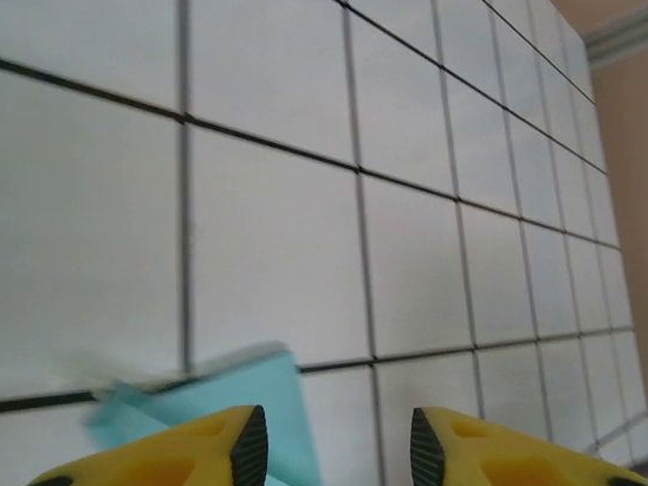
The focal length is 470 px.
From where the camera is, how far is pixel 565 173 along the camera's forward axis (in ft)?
1.62

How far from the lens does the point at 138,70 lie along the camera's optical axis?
174mm

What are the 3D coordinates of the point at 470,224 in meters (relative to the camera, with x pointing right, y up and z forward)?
(0.102, 0.013, 0.326)

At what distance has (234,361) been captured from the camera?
178 mm

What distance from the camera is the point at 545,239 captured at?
41.9 centimetres

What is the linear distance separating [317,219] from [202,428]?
0.15m

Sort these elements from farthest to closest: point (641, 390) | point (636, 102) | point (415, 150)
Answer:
point (636, 102), point (641, 390), point (415, 150)

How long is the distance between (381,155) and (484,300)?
5.08 inches

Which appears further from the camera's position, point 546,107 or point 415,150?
point 546,107

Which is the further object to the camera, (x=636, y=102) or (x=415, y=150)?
(x=636, y=102)

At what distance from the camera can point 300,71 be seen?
23.4cm

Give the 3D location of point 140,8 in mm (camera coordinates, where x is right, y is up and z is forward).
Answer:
(-69, 88, 179)

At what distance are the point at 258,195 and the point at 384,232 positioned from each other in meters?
0.08

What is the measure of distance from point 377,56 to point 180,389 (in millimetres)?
221

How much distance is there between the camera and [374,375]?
0.752ft

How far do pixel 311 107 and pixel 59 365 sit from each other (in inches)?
6.28

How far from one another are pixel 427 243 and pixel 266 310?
12.9 centimetres

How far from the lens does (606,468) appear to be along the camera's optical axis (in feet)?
0.21

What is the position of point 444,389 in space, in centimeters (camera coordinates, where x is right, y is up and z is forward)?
(7.0, -8.5, 26.7)

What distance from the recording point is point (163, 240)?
16.8 cm

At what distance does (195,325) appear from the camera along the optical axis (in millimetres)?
170

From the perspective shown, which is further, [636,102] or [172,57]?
[636,102]

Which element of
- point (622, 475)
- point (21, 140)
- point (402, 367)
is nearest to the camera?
point (622, 475)
